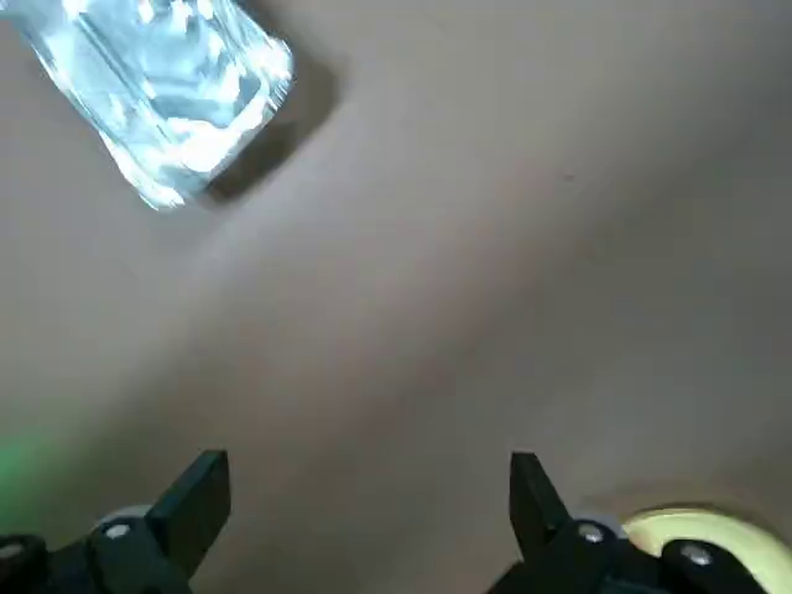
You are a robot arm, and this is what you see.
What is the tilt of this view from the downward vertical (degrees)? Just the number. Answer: 14
